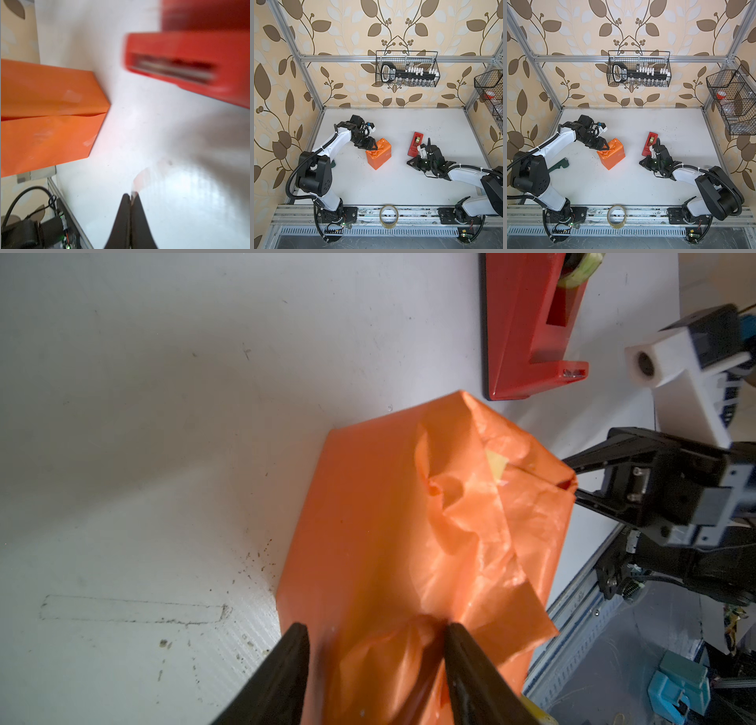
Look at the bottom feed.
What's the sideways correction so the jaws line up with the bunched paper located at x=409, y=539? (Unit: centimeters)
right by 1.1

